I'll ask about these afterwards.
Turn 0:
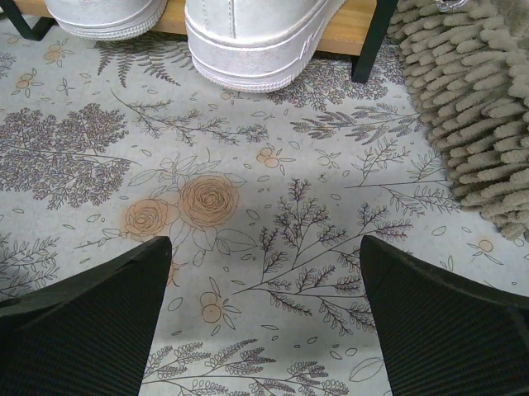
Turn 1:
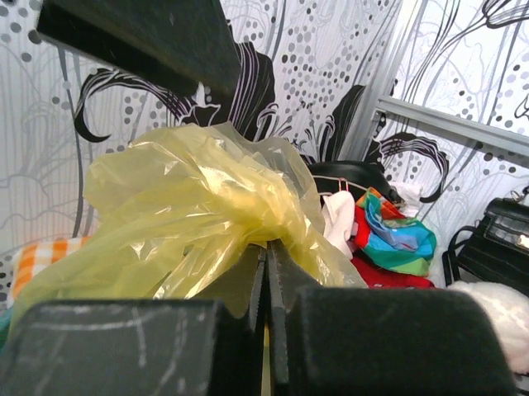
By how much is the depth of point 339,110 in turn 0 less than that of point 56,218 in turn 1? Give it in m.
0.269m
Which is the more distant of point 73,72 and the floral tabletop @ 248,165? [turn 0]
point 73,72
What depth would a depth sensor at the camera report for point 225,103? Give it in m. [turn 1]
0.583m
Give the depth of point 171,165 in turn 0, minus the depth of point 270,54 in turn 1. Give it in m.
-0.360m
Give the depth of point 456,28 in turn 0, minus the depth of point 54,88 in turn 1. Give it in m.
-0.223m
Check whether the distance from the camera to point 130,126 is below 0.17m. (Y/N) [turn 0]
N
